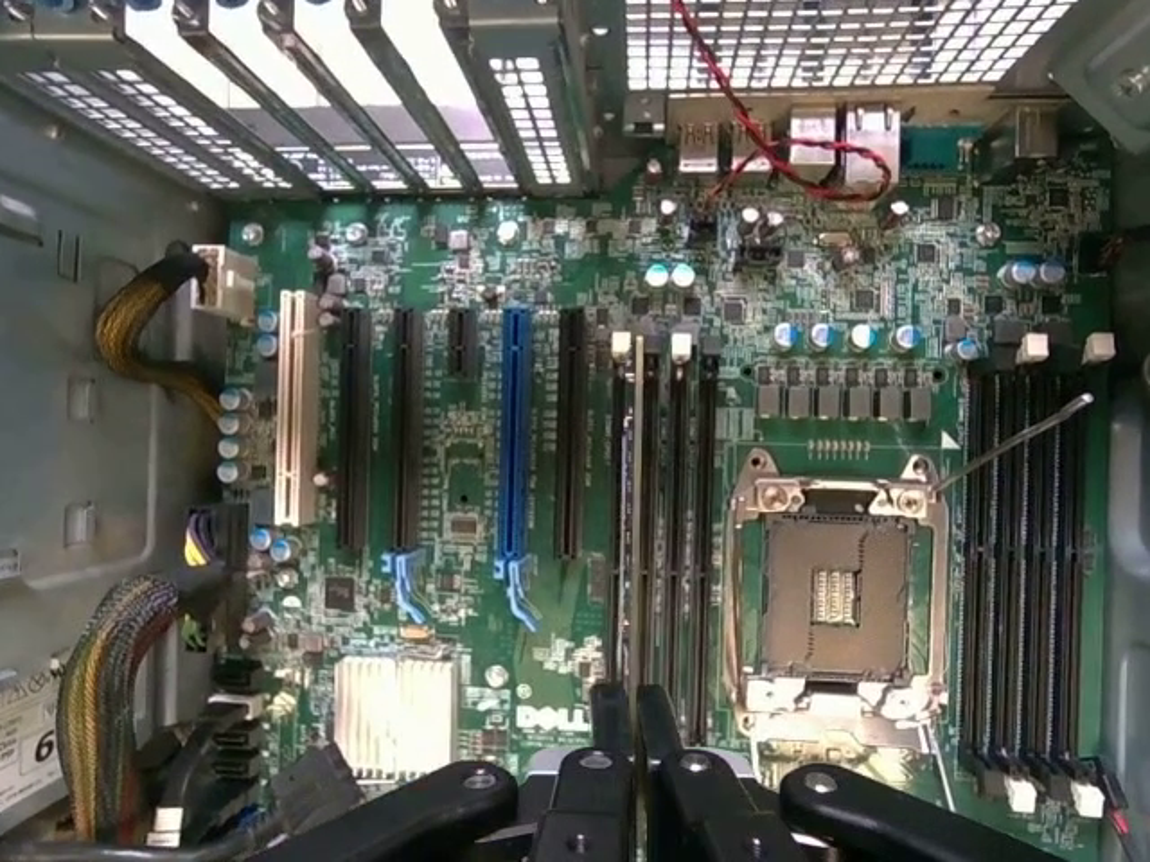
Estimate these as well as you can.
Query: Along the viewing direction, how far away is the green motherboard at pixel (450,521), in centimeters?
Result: about 26.7 centimeters
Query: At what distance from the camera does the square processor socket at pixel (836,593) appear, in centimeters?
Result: about 25.1 centimeters
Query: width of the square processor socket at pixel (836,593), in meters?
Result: about 0.049 meters
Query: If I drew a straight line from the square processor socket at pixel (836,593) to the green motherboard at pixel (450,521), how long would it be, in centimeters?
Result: about 14.3 centimeters
